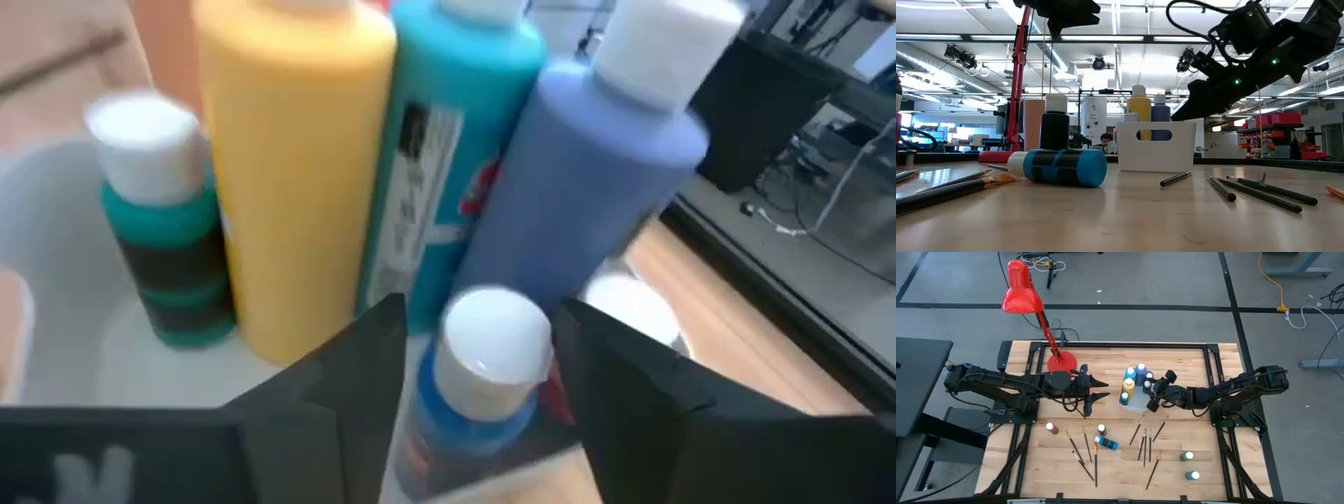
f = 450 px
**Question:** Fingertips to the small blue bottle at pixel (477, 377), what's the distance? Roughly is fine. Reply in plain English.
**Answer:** Roughly 13mm.

